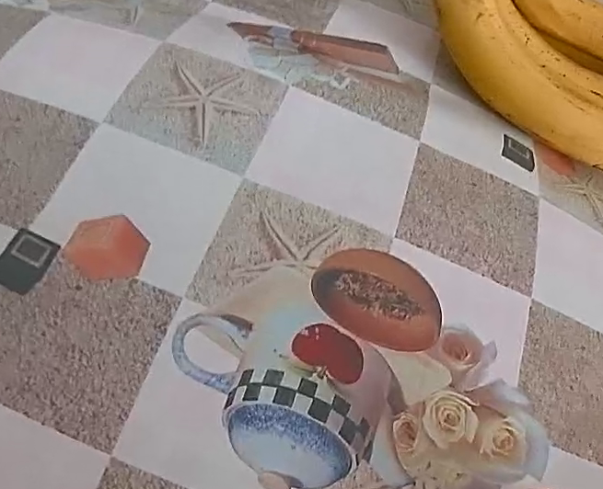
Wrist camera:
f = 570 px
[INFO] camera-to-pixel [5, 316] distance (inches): 7.0
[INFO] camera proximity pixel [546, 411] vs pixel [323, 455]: pixel [323, 455]
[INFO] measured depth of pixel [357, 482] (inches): 6.9
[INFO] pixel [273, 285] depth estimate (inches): 8.2
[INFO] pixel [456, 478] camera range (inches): 7.2
